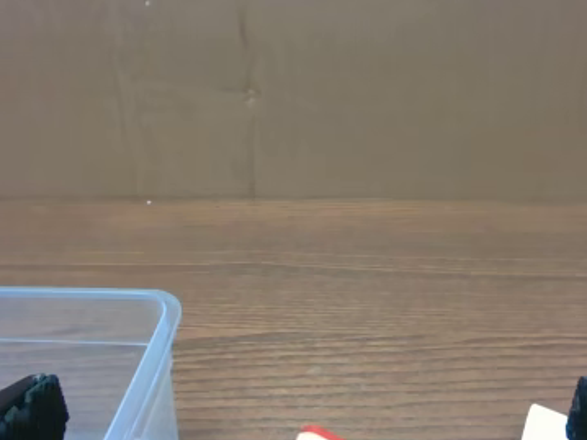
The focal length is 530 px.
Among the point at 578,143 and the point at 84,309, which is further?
the point at 578,143

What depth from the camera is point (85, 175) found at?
65.3cm

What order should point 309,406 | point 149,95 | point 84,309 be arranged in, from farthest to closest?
point 149,95 → point 309,406 → point 84,309

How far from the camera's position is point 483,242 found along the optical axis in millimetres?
525

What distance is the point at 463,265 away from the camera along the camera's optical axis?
489 mm

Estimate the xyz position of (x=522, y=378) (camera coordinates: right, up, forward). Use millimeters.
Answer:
(156, -108, 358)

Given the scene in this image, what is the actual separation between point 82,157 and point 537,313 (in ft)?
1.715

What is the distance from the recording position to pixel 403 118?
0.587 metres

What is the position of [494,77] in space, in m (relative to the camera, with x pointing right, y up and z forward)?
(0.216, 0.152, 0.558)

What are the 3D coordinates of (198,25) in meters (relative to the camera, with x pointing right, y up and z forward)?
(-0.100, 0.207, 0.562)

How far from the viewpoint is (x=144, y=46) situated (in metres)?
0.577

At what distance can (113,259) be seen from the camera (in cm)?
52.7

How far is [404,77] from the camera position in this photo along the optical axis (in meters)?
0.567

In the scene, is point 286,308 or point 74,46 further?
point 74,46

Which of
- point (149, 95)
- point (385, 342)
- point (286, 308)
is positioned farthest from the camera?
point (149, 95)

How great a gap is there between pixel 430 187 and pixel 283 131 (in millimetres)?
184

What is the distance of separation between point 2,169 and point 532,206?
63.5 centimetres

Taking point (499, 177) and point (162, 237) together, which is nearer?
point (162, 237)

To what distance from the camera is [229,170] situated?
63.5cm

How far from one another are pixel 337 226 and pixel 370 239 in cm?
4.5

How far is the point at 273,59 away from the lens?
0.571m

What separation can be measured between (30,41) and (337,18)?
13.27 inches

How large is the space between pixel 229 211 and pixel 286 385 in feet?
0.953
